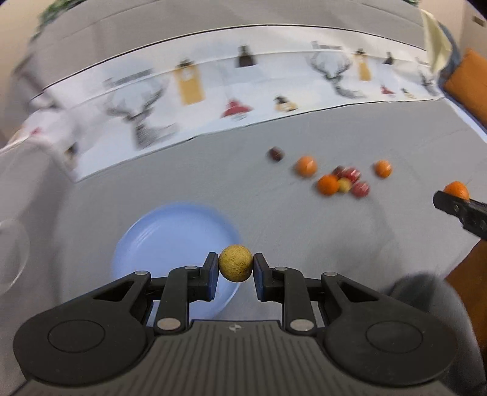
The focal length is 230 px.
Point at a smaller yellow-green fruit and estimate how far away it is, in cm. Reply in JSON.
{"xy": [236, 263], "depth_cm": 12.9}
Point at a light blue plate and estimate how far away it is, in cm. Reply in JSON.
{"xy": [175, 235], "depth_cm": 34.5}
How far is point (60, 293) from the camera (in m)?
0.276
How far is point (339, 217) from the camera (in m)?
0.352
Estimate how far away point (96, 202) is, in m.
0.408
